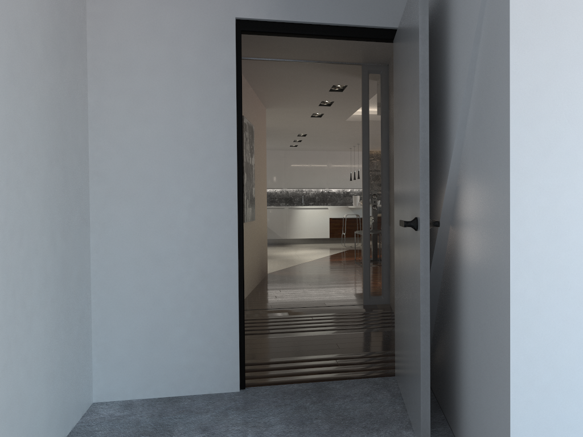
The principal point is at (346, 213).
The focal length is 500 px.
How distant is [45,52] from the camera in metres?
2.09

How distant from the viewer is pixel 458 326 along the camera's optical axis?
2.17 metres

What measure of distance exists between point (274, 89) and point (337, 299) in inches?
107

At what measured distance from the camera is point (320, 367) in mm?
3219

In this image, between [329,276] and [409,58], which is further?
[329,276]

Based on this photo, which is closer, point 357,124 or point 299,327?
point 299,327

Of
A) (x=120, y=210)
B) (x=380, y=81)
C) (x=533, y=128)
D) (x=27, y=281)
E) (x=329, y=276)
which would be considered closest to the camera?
(x=533, y=128)

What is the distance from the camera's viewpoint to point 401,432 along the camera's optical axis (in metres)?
2.30

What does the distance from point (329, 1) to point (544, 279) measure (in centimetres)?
209

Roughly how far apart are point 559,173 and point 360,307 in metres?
3.78

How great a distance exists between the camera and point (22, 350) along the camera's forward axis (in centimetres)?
185

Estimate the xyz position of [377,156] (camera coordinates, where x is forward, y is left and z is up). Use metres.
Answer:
(5.23, -0.32, 0.59)

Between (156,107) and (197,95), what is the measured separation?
227 mm

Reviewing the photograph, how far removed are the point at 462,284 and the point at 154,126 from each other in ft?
5.94

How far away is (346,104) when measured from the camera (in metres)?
7.31

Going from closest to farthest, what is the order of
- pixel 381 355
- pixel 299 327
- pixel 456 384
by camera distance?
pixel 456 384 → pixel 381 355 → pixel 299 327

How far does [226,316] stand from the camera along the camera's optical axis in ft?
9.19

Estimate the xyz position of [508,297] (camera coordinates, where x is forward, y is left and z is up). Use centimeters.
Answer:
(152, -49, -26)

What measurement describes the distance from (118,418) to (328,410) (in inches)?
40.8

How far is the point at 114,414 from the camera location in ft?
8.27

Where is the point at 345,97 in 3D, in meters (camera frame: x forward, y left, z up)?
(6.80, 0.02, 1.58)

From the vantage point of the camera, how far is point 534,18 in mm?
1492

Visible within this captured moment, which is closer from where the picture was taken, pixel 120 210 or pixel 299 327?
pixel 120 210
